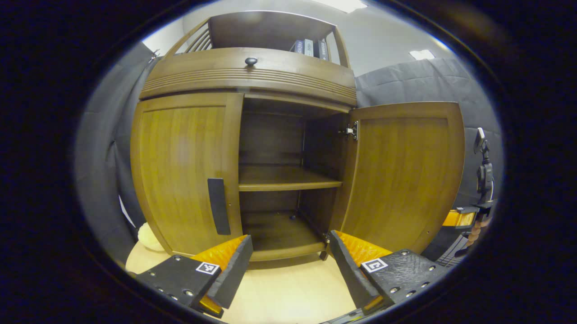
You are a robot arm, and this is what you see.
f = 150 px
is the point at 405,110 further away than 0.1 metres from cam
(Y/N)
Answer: Y
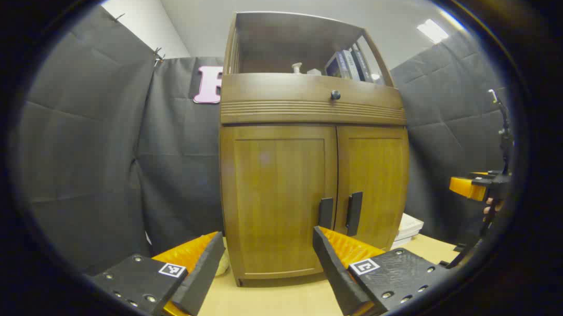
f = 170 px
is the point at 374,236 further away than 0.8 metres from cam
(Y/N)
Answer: N
